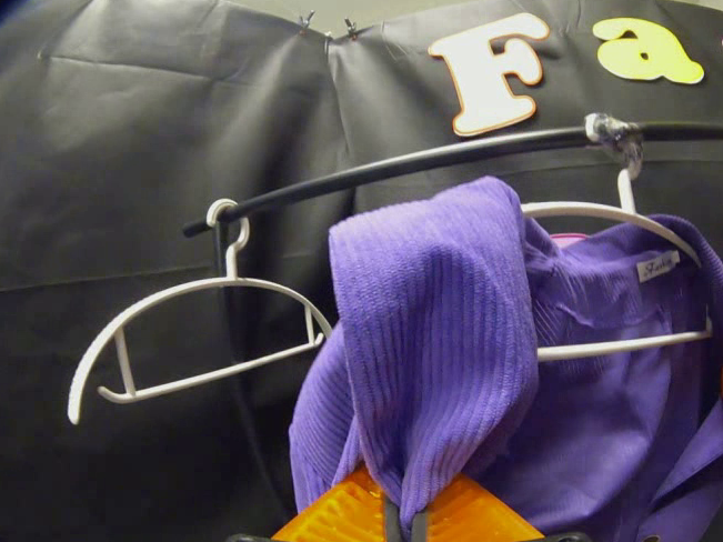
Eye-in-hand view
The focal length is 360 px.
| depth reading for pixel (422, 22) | 675 millimetres. |
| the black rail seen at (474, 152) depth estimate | 243 millimetres. |
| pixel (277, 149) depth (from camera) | 607 millimetres. |
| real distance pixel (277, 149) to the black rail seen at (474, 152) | 462 millimetres. |
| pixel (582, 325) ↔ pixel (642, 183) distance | 429 millimetres. |
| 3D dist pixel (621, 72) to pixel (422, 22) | 501 millimetres. |
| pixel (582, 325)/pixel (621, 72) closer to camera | Pixel (582, 325). |
